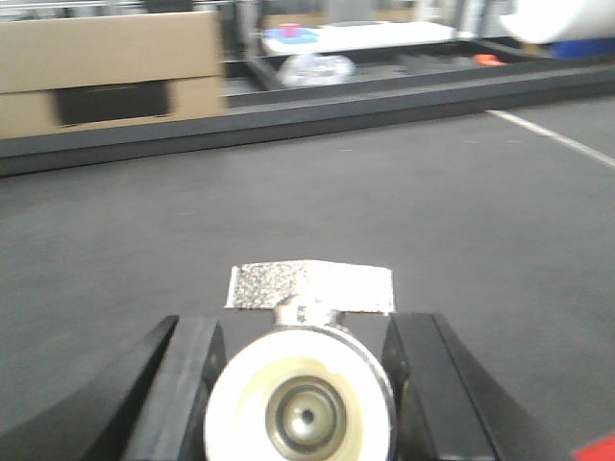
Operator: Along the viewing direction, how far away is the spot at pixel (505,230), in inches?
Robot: 31 inches
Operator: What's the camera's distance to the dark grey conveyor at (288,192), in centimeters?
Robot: 90 centimeters
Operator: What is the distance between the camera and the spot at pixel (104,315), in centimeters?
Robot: 62 centimeters
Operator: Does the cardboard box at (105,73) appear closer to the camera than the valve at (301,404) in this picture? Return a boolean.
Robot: false
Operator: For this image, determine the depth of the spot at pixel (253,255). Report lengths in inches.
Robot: 28 inches
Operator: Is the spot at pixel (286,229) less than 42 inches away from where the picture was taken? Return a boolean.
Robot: true
